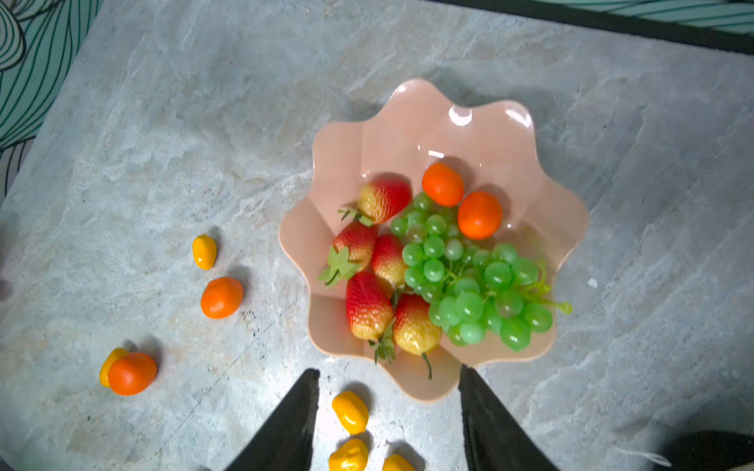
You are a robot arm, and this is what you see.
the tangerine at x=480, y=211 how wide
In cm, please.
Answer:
Approximately 4 cm
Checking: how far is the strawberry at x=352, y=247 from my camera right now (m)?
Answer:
Approximately 0.25 m
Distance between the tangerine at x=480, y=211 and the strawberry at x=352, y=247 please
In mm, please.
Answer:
Approximately 121 mm
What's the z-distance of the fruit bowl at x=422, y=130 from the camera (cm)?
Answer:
Approximately 27 cm
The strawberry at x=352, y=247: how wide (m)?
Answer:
Approximately 0.04 m
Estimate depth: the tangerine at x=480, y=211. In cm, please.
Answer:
Approximately 24 cm
